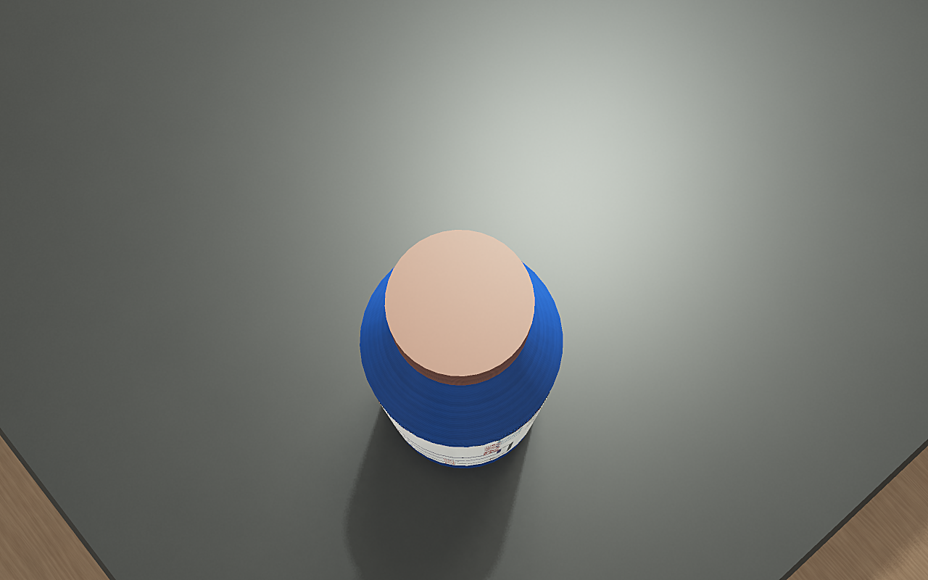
Operator: Which is closer to the camera if you compare the spot at pixel (258, 54) and the bottle at (461, 347)?
1) the spot at pixel (258, 54) 2) the bottle at (461, 347)
Robot: 2
Operator: Please determine whether the spot at pixel (543, 288) is closer to the camera than the spot at pixel (402, 299).
1) No 2) Yes
Robot: 1
Operator: From where this photo was taken, how far away is the spot at pixel (532, 547)?
1) 17 centimeters 2) 34 centimeters 3) 67 centimeters 4) 8 centimeters
Robot: 2
Operator: From where this photo was taken, how far away is the spot at pixel (102, 22)?
1) 20 centimeters 2) 38 centimeters 3) 11 centimeters 4) 72 centimeters
Robot: 2
Operator: What's the depth of the spot at pixel (452, 324) in this frame?
1) 172 centimeters 2) 85 centimeters 3) 43 centimeters 4) 21 centimeters
Robot: 4
